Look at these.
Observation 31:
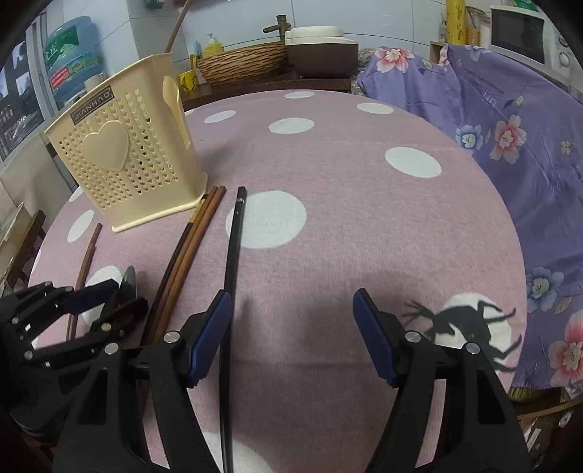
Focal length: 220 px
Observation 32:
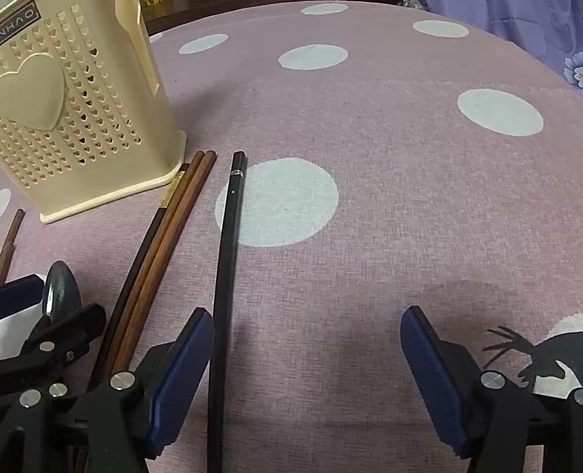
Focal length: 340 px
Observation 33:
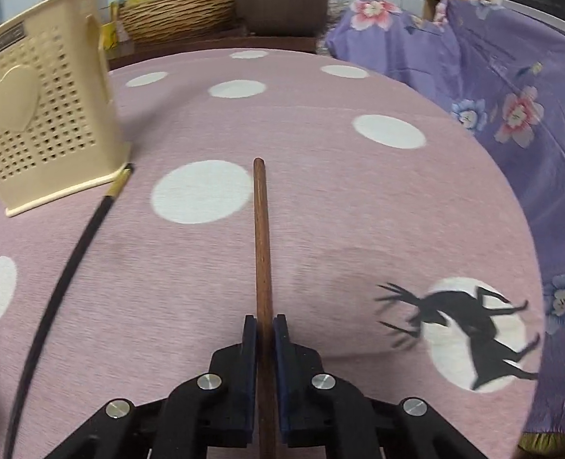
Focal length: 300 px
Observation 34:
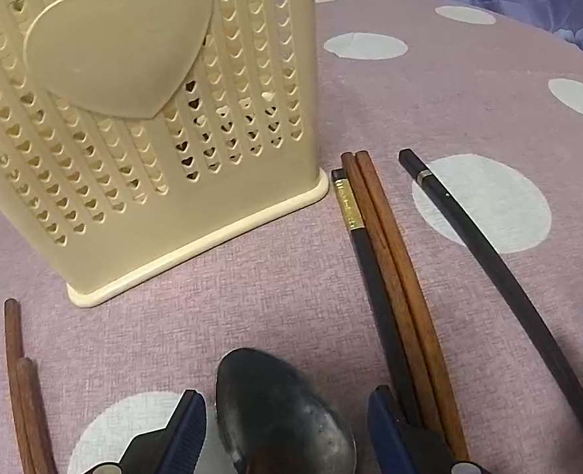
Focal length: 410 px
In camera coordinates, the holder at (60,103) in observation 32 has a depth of 0.158 meters.
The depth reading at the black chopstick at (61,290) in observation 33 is 0.137 meters.
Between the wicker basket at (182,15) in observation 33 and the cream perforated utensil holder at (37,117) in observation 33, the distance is 0.678 meters.
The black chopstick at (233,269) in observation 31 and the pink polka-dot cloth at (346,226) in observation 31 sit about 0.094 meters from each other.
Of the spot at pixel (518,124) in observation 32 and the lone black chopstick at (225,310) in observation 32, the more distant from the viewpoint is the spot at pixel (518,124) in observation 32.
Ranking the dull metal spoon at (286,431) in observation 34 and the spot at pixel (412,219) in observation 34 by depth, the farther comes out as the spot at pixel (412,219) in observation 34.
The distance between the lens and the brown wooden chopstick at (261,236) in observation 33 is 0.164 meters.
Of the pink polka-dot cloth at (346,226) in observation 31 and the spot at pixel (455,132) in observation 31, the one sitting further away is the spot at pixel (455,132) in observation 31.
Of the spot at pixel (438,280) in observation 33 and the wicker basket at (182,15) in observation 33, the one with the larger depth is the wicker basket at (182,15) in observation 33.
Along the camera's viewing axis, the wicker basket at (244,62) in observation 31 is 0.586 meters out.
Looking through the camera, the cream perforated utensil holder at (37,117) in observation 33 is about 0.148 meters away.
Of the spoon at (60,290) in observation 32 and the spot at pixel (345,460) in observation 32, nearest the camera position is the spot at pixel (345,460) in observation 32.
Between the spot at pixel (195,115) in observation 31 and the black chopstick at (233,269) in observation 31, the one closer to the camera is the black chopstick at (233,269) in observation 31.
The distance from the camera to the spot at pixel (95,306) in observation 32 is 0.147 meters.
